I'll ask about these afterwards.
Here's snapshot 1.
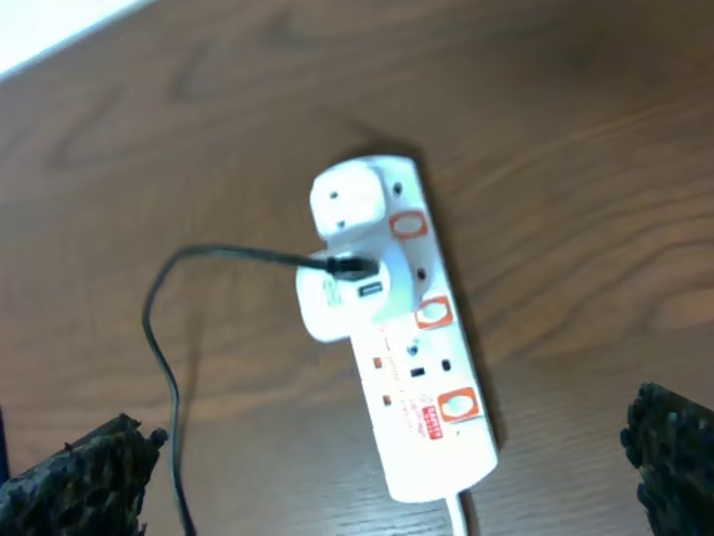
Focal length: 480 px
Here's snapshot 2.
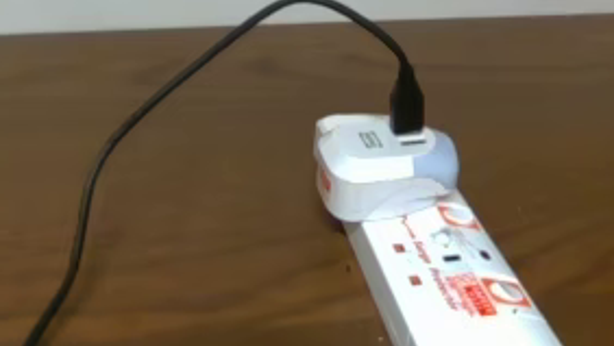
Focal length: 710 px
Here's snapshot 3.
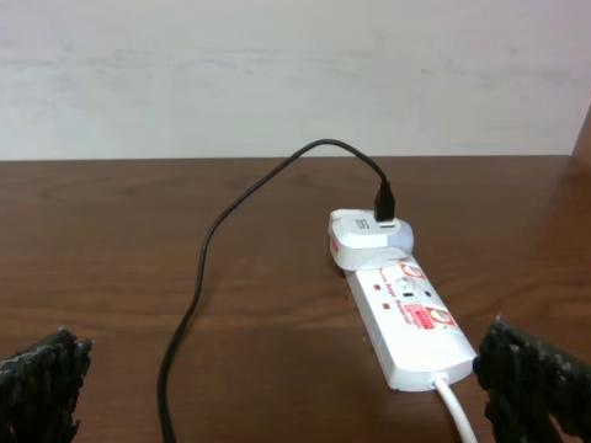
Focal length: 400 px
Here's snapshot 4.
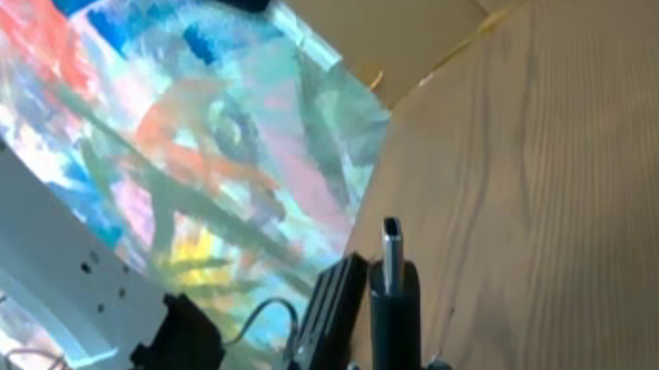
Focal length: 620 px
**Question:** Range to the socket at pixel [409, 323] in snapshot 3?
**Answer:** ~29.5 centimetres.

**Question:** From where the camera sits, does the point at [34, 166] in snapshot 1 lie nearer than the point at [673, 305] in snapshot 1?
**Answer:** Nope.

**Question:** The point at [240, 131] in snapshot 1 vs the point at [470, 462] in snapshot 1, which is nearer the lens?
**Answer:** The point at [470, 462] in snapshot 1.

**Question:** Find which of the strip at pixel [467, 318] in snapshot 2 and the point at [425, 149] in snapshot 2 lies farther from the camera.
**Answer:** The point at [425, 149] in snapshot 2.

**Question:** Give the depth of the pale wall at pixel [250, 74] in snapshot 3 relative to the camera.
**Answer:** ~55.6 centimetres.

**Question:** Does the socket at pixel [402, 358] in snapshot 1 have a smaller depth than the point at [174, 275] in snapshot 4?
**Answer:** Yep.

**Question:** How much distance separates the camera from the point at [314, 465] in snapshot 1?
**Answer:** ~32.4 centimetres.

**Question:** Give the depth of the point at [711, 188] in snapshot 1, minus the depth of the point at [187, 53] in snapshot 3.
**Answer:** -26.7 centimetres.

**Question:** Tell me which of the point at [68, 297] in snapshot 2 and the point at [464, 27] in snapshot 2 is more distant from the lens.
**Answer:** The point at [464, 27] in snapshot 2.

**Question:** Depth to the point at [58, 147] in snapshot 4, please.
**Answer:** ~122.9 centimetres.

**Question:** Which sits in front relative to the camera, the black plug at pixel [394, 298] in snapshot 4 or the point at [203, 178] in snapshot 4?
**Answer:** The black plug at pixel [394, 298] in snapshot 4.

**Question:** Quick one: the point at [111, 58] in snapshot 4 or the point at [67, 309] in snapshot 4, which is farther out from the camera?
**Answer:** The point at [111, 58] in snapshot 4.

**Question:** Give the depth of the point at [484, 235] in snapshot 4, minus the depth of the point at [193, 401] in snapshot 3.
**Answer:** 22.2 centimetres.

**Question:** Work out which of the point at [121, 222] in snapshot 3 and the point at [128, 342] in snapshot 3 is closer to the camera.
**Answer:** The point at [128, 342] in snapshot 3.

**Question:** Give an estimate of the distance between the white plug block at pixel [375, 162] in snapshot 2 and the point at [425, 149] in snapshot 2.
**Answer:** ~2.8 centimetres.

